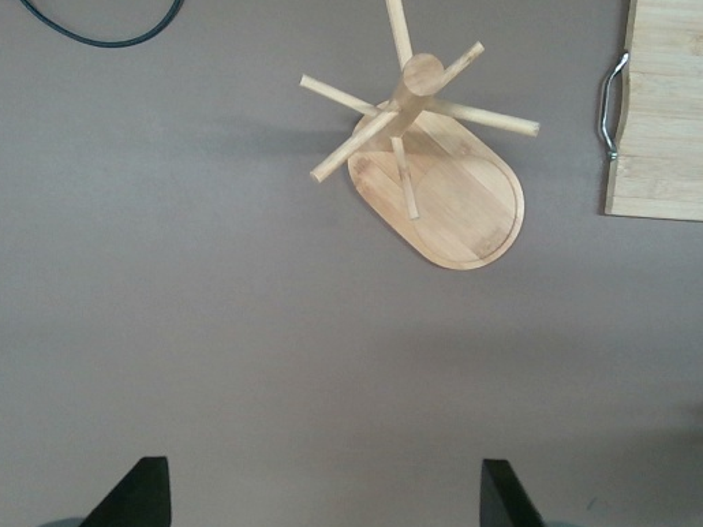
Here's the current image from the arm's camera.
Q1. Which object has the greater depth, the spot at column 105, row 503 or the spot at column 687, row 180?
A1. the spot at column 687, row 180

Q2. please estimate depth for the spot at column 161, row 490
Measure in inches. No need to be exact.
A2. 6 inches

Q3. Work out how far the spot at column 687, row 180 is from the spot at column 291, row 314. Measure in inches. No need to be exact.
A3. 19 inches

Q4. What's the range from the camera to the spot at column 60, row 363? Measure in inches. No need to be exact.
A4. 24 inches

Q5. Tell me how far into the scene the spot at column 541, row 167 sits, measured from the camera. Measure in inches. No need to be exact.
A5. 24 inches

